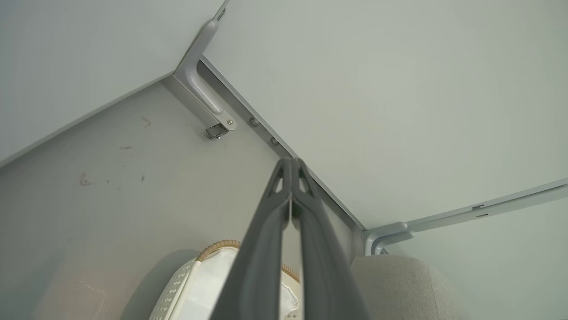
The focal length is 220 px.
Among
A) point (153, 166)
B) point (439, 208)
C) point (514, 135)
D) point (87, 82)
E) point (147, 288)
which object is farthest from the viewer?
point (439, 208)

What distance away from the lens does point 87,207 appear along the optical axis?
36.5 centimetres

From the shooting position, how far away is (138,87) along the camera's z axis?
0.434 m

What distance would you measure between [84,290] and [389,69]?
738mm

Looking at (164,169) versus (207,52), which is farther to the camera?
(207,52)

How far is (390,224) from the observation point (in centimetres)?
86.2

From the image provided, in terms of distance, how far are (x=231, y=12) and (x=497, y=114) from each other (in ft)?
2.335

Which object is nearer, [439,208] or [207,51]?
[207,51]

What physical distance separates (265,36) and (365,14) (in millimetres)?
240

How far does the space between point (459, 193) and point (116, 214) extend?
0.937m

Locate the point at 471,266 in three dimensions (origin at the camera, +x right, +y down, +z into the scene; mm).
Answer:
(805, 496, 894)

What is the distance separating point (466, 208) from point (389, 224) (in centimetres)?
26.5

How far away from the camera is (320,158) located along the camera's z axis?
2.445 feet

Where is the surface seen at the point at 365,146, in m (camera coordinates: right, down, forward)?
(0.250, -0.015, 0.673)

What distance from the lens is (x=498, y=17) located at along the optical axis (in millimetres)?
403

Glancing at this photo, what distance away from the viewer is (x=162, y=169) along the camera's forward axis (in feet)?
1.601

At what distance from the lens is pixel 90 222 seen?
14.18 inches

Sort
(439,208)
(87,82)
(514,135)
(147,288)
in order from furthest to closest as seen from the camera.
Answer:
(439,208) > (514,135) > (147,288) > (87,82)

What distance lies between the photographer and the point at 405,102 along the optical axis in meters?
0.561

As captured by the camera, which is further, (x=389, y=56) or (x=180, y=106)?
(x=180, y=106)

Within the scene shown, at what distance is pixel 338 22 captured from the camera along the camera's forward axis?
490 millimetres

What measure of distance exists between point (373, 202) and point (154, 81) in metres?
0.792

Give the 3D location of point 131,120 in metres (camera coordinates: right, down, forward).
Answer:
(-0.351, -0.071, 0.481)
